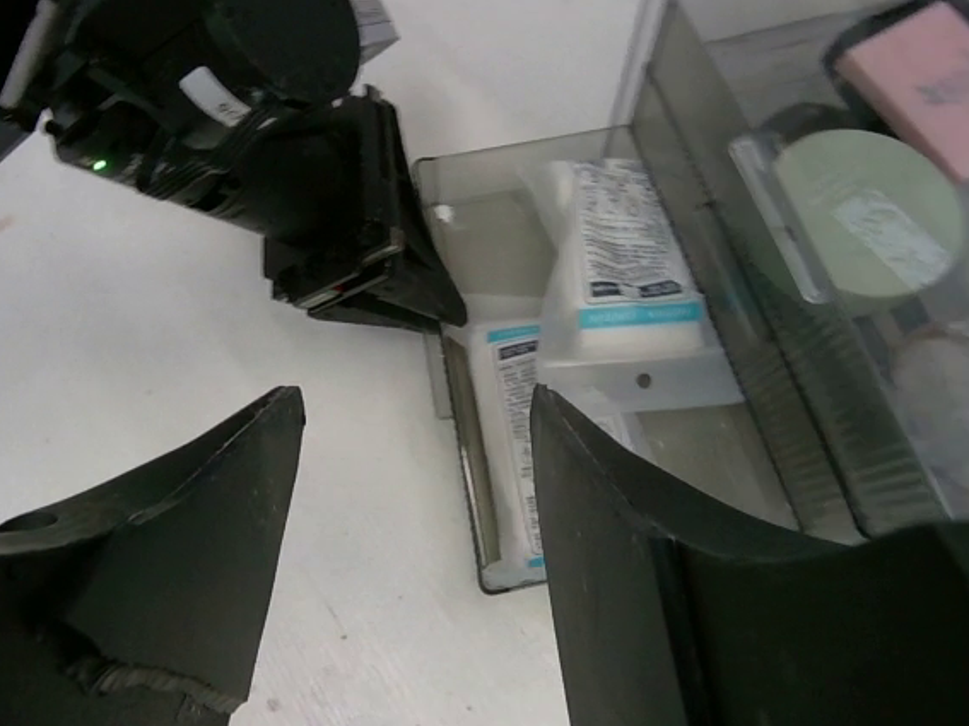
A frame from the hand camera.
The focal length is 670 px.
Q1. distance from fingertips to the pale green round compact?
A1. Looks like 22.0 centimetres.

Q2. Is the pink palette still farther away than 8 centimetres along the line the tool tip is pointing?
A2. yes

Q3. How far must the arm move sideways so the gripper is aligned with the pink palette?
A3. Something like 21.2 centimetres right.

